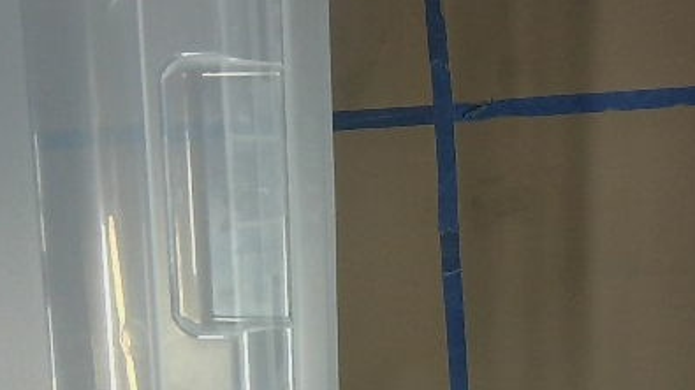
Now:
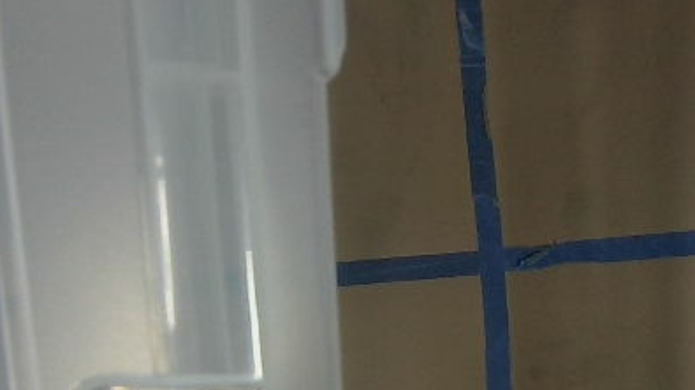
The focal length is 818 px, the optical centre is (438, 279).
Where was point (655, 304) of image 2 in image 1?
[568, 150]
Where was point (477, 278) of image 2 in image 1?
[432, 127]
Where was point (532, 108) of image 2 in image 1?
out of view
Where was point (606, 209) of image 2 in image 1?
[531, 75]
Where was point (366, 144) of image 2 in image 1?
[349, 20]
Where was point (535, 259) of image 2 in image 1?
[477, 112]
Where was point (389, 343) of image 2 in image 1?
[363, 178]
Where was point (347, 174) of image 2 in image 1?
[333, 43]
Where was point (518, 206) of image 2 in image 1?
[464, 71]
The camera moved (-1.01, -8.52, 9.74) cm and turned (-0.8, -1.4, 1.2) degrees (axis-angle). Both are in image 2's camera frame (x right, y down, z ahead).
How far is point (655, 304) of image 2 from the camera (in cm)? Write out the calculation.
Same point in image 1: (568, 150)
Lens distortion: small
Corrected for the turn = (568, 150) rotated by (0.8, 1.4, -1.2) degrees = (586, 135)
Shift in y = 135 - 304 = -169 px
Pixels from centre = 135 - 279 = -144 px
Depth = (focal length · move down - pixels from centre · move ahead) / shift = (818 · (-8.52) - (-144) · 9.74) / (-169) = (-6969.36 - (-1402.56)) / (-169) = -5566.8 / (-169) = 32.9 cm
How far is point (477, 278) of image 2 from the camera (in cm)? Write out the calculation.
Same point in image 1: (432, 127)
Lens distortion: small
Corrected for the turn = (432, 127) rotated by (0.8, 1.4, -1.2) degrees = (449, 115)
Shift in y = 115 - 278 = -163 px
Pixels from centre = 115 - 279 = -164 px
Depth = (focal length · move down - pixels from centre · move ahead) / shift = (818 · (-8.52) - (-164) · 9.74) / (-163) = (-6969.36 - (-1597.36)) / (-163) = -5372 / (-163) = 33.0 cm
